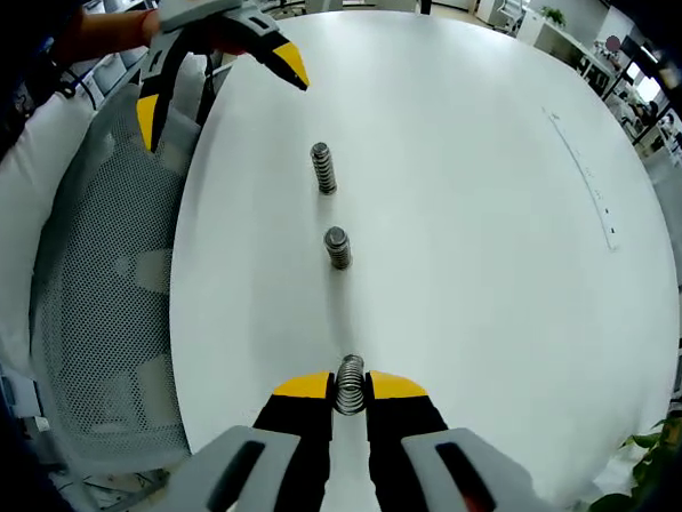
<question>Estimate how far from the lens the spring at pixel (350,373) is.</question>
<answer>11.3 cm</answer>
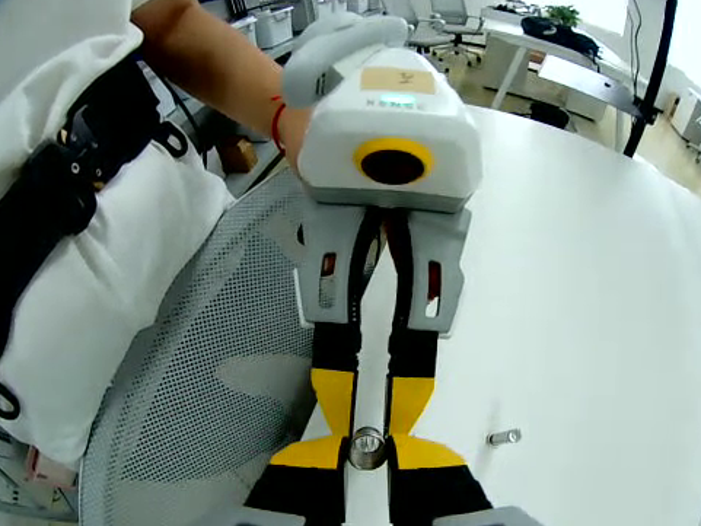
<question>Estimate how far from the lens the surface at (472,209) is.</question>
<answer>40.2 cm</answer>
